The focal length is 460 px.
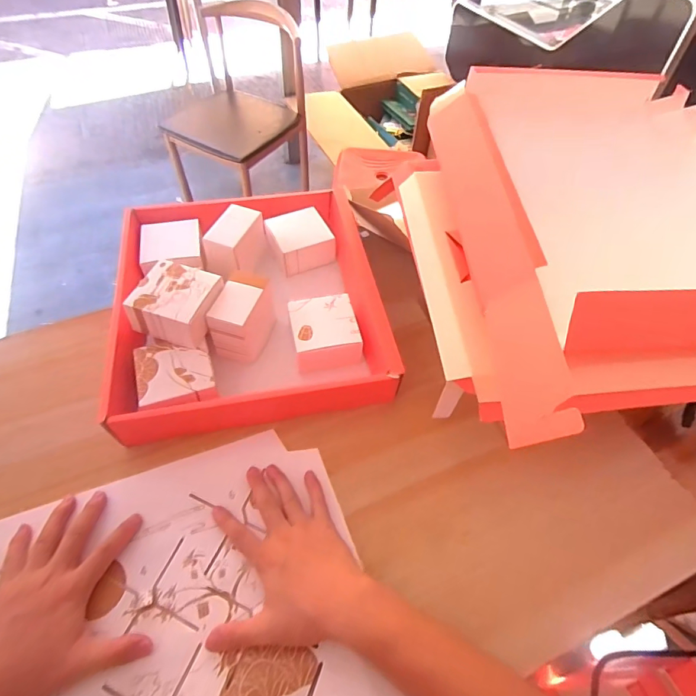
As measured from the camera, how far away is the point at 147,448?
22.26 inches

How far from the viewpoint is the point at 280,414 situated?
582 millimetres

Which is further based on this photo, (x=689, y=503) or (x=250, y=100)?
(x=250, y=100)

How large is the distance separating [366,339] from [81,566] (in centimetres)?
39.1

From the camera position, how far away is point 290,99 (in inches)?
71.25

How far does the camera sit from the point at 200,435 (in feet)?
1.868

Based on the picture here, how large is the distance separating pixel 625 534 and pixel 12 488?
0.672 meters

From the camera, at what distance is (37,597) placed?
43.0cm

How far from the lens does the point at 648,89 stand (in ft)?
2.169

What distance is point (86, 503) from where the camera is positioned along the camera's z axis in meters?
0.512

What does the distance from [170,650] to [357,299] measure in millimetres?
438

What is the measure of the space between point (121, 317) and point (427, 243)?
1.324 ft

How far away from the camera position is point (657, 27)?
1.555 m

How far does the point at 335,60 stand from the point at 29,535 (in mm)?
2058

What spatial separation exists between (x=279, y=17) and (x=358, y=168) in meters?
0.588

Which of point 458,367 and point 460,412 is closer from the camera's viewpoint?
point 458,367

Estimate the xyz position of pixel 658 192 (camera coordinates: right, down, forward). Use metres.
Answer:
(0.420, -0.212, 0.619)

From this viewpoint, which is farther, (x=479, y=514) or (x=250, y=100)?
(x=250, y=100)

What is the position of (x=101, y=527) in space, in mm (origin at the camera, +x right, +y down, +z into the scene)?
(-261, 189, 494)

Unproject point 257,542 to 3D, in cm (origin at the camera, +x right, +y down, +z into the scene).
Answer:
(-9.5, 20.1, 48.9)

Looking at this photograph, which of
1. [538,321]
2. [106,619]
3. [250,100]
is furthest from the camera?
[250,100]

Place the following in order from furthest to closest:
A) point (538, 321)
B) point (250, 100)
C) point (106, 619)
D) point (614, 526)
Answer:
point (250, 100) > point (614, 526) > point (106, 619) > point (538, 321)

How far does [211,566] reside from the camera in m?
0.484
